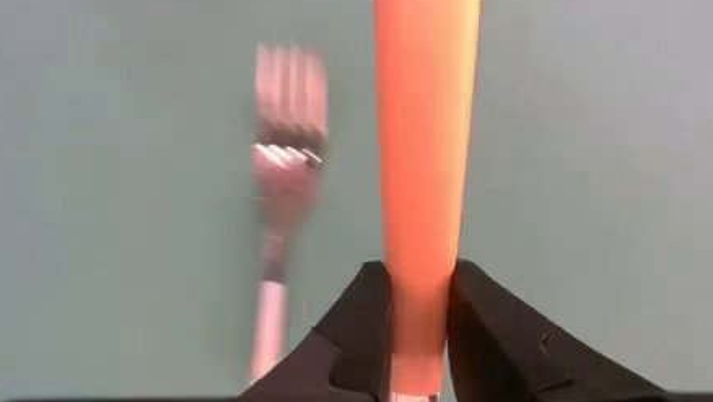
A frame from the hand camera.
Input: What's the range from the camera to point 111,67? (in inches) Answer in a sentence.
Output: Seen from the camera, point 111,67 lies at a depth of 7.4 in.
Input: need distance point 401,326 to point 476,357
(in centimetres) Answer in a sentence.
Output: The 3D distance between point 401,326 and point 476,357 comes to 2.0 cm.
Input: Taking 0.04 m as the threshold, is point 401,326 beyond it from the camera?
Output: yes
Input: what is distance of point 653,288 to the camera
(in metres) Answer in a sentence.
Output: The estimated depth of point 653,288 from the camera is 0.182 m.
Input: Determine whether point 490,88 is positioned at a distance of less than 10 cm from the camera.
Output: no
